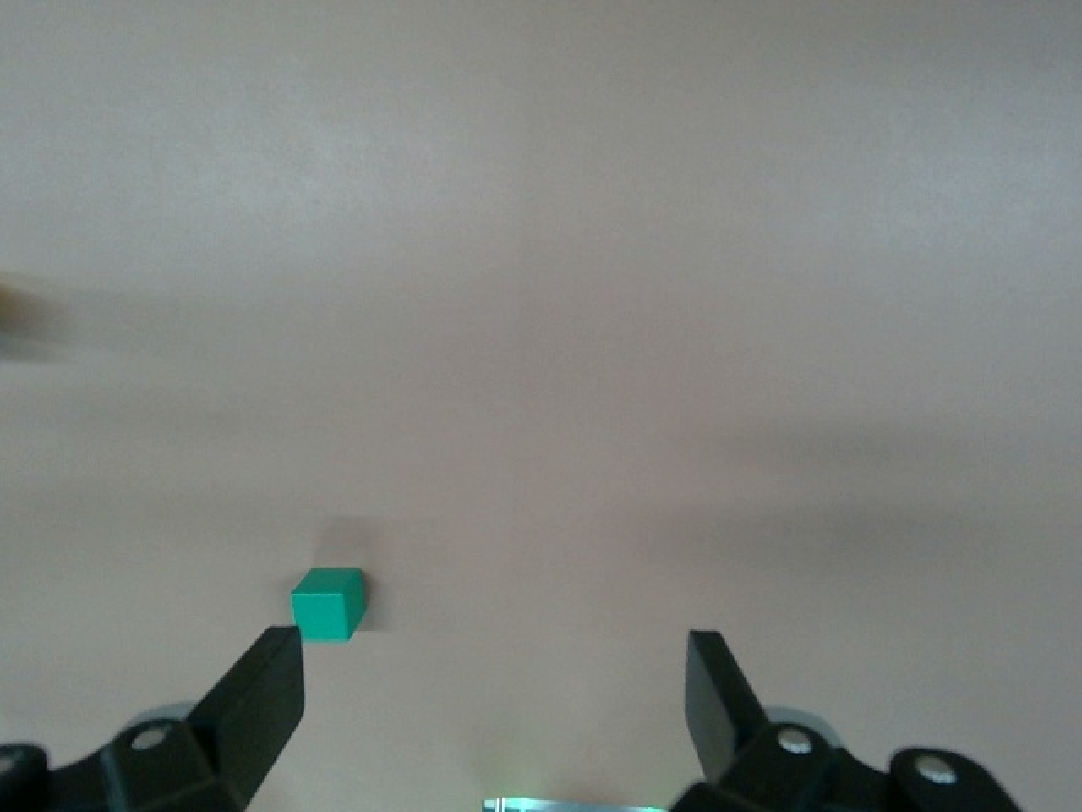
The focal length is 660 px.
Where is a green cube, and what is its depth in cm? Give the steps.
Location: (328, 596)
Endpoints: (327, 569), (327, 641)
Size in the image = 641 - 569 = 72 px
Physical size ≈ 6.6 cm
Depth = focal length · physical size / size in the image = 660 · 6.6 / 72 = 60.5 cm
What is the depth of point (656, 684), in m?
0.642
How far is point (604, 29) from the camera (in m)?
0.515
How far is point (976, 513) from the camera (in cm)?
59.0
